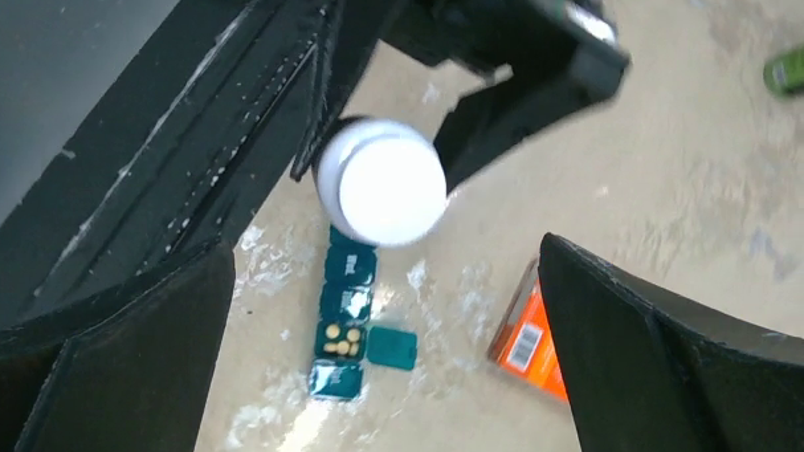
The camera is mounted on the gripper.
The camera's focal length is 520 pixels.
[INFO] forward reach from the jaw tips to the bottle cap seen at column 383, row 180 (centimeters): 3.5
[INFO] TCP lateral offset to the bottle cap seen at column 383, row 180 (centimeters; use signs: + is left): 0.1
[INFO] the containers seen at column 350, row 310 along-axis offset from fingertips (centimeters): 10.0
[INFO] the containers seen at column 350, row 310 L-R distance from jaws (centimeters; positive means left): 3.0
